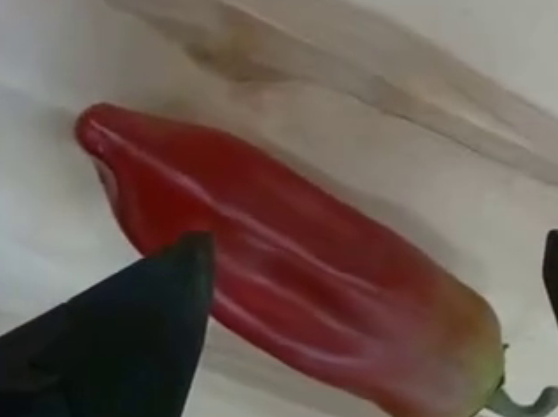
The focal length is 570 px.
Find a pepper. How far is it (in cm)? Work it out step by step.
Location: (337, 298)
Edge pixels: (264, 349), (351, 208)
Span in the image = sqrt((351 - 264)**2 + (349 - 208)**2) = 166 px
Physical span ~ 4.2 cm
Distance = focal length * physical span / span in the image = 570 * 4.2 / 166 = 14.4 cm
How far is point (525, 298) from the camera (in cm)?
18.1
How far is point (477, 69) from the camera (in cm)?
15.9
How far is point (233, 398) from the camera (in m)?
0.18
